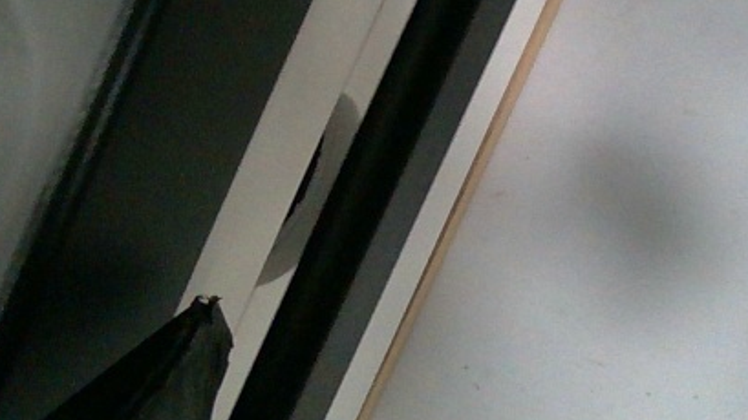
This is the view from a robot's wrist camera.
To bring the tool in line with the black bar handle @ [397, 165], nudge it left.
